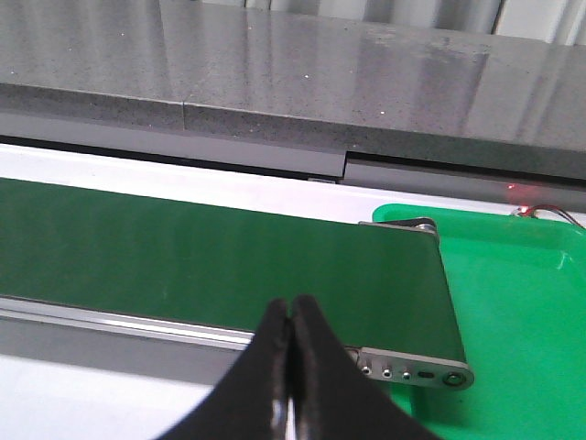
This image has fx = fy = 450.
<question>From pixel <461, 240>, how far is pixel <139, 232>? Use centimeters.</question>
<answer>Roughly 36.8 centimeters in a straight line.</answer>
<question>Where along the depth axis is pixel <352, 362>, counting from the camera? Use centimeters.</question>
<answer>About 8.2 centimeters.</answer>
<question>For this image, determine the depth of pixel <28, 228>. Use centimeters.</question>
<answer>Maybe 40.3 centimeters.</answer>
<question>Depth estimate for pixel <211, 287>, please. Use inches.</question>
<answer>I'd estimate 14.2 inches.</answer>
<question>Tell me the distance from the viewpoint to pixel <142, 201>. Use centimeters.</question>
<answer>Estimated at 45.1 centimeters.</answer>
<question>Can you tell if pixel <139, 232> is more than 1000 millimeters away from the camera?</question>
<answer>No.</answer>
